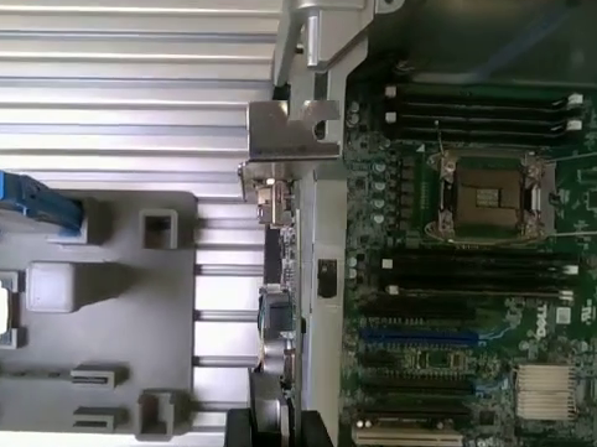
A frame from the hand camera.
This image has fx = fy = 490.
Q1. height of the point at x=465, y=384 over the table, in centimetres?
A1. ~2.2 centimetres

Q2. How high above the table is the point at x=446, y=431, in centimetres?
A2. ~2.5 centimetres

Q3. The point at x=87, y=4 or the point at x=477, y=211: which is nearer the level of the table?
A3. The point at x=87, y=4

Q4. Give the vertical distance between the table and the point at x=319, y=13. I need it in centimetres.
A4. ~16.7 centimetres

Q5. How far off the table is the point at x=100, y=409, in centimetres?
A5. ~1.6 centimetres

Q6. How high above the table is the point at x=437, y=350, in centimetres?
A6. ~1.8 centimetres

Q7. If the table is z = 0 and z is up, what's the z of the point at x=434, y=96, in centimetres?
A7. ~2.2 centimetres

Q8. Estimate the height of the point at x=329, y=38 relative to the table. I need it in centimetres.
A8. ~16.7 centimetres

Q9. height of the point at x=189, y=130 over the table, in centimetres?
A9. ~0.0 centimetres

